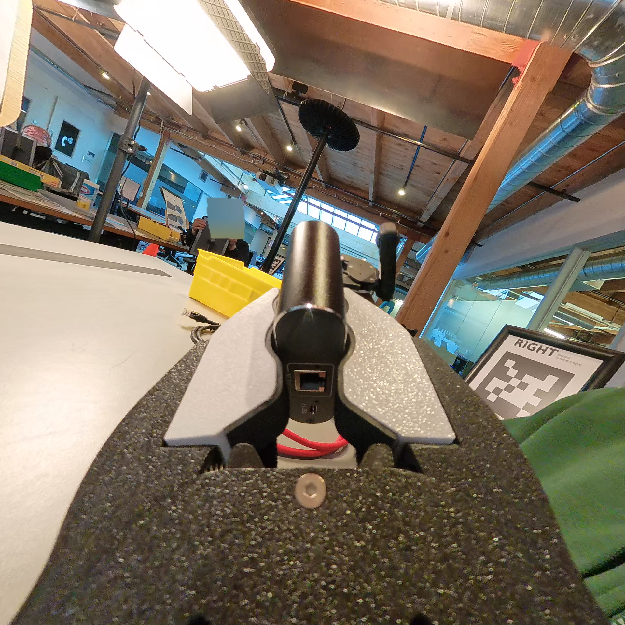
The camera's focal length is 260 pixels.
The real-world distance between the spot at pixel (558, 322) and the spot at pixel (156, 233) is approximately 19.5 feet.
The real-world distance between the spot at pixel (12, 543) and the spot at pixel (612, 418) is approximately 1.4 feet.
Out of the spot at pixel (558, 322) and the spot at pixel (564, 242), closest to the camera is the spot at pixel (564, 242).
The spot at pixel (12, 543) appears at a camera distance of 0.4 feet.
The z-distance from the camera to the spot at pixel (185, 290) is 2.0 feet.
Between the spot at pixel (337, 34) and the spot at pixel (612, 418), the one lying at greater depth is the spot at pixel (337, 34).
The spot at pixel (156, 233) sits 7.9 feet from the camera.
